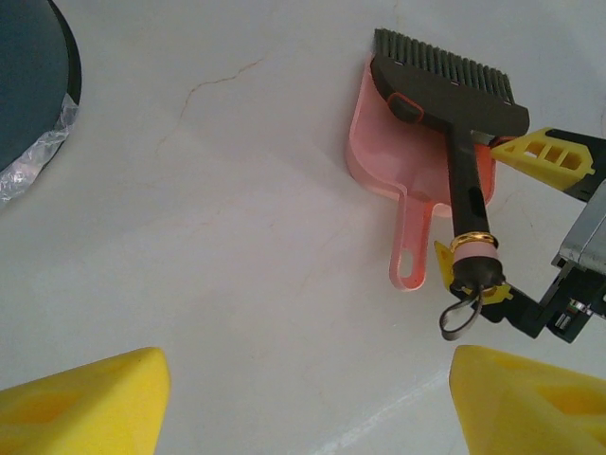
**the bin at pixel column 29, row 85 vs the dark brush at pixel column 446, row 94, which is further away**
dark brush

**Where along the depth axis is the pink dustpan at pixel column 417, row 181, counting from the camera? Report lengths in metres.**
0.330

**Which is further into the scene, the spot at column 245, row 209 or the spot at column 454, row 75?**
spot at column 454, row 75

